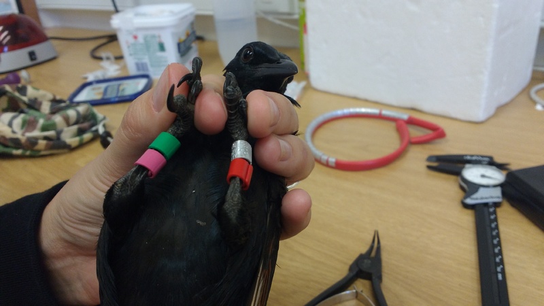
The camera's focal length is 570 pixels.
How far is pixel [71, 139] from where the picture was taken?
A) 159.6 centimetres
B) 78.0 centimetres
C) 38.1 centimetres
B)
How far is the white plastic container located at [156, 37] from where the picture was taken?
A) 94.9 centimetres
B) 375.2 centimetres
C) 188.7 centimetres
A)
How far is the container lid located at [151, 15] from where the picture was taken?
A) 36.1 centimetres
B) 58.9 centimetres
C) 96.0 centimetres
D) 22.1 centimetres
C)
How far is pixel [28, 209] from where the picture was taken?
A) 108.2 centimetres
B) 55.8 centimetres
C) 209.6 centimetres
B)
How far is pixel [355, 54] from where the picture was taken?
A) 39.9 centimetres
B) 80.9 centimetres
B)
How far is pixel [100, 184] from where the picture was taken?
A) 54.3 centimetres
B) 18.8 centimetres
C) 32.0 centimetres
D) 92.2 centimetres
A)
